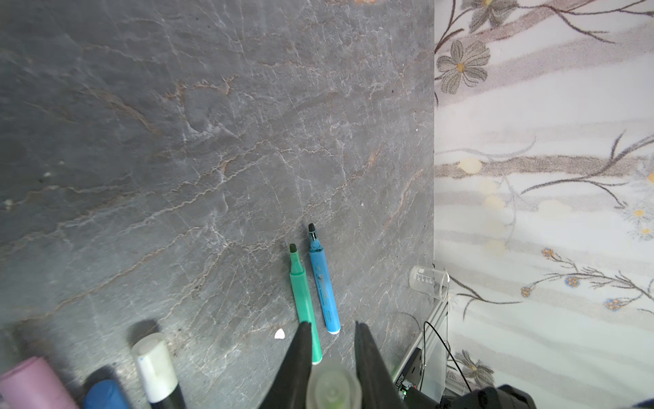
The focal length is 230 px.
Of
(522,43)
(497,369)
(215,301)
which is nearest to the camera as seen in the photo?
(215,301)

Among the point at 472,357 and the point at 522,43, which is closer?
the point at 522,43

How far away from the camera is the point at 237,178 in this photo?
0.168 meters

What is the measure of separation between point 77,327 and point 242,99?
15.1cm

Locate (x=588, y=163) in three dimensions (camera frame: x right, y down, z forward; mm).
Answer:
(459, -66, 412)

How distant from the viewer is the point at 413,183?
1.359 ft

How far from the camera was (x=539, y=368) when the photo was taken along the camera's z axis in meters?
0.536

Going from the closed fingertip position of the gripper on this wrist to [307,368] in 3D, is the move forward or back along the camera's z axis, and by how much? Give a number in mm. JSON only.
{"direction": "back", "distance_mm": 26}

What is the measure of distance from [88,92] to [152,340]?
126mm

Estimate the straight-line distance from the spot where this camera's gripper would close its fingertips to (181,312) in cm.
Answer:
11.1

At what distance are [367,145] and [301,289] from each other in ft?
0.591

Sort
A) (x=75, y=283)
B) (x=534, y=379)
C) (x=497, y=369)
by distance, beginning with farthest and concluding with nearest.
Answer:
(x=497, y=369), (x=534, y=379), (x=75, y=283)

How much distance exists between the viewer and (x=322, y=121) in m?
0.229

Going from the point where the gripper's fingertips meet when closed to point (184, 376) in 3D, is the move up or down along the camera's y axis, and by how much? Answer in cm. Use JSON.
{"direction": "down", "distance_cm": 5.6}

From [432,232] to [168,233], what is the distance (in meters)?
0.494

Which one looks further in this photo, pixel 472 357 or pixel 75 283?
pixel 472 357

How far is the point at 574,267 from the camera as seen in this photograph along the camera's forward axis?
17.93 inches

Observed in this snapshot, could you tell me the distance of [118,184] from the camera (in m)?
0.120

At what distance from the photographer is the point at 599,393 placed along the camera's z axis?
0.475 metres

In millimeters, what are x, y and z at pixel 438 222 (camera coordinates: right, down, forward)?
(278, 51, 608)

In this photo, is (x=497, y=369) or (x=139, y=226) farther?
(x=497, y=369)

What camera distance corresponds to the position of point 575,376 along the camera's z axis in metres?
0.495

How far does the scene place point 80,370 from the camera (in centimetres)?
11.5

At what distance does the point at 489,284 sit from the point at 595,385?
0.251 m

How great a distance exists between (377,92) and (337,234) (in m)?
0.184

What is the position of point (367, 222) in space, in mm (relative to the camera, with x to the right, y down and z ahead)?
(45, 25, 307)

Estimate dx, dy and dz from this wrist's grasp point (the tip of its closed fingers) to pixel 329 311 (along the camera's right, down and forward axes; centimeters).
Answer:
(-0.4, 5.6, 14.4)
